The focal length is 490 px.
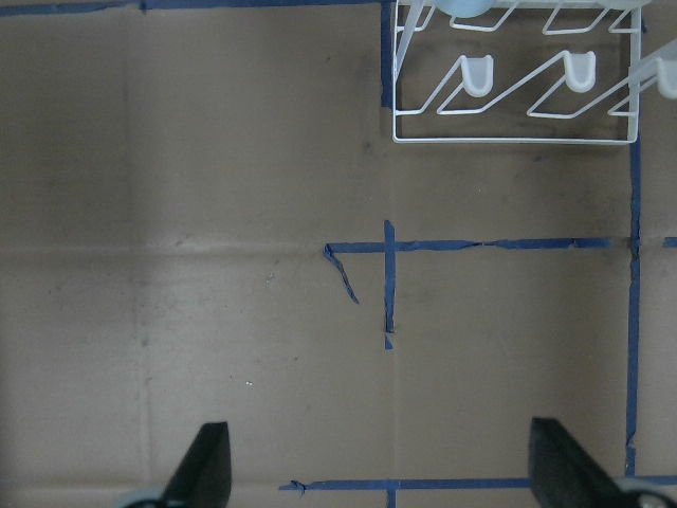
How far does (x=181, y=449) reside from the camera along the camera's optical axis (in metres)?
0.494

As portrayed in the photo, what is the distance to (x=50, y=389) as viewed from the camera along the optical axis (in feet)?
1.616

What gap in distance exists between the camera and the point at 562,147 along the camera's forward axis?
1.549 ft

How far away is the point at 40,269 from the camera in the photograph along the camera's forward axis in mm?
486

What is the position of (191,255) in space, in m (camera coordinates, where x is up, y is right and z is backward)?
(-0.002, -0.146, -0.483)

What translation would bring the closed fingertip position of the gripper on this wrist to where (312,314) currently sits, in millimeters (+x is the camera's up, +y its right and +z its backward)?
(-2, -39, -324)

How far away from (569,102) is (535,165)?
67mm

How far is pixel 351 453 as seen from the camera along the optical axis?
1.612ft

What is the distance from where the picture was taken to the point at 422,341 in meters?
0.484

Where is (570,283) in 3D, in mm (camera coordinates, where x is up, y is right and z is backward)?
(-28, 224, -479)

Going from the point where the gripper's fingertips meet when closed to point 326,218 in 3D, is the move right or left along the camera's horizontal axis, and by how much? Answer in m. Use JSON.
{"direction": "left", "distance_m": 0.026}

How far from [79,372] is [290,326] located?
21.6 cm

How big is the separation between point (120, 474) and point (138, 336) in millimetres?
144

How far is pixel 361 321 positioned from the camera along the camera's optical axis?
48.4cm

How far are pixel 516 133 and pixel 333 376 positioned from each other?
29.5 cm

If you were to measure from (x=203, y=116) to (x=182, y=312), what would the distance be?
0.631ft

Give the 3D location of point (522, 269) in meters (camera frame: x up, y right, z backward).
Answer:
(-0.015, 0.176, -0.479)

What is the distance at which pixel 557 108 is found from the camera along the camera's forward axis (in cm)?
46.8

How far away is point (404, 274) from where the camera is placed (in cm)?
48.1

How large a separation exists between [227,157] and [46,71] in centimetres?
19.6

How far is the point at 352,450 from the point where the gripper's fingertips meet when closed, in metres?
0.359

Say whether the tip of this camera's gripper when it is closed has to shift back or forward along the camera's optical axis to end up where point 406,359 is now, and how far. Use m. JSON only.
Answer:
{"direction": "forward", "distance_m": 0.325}
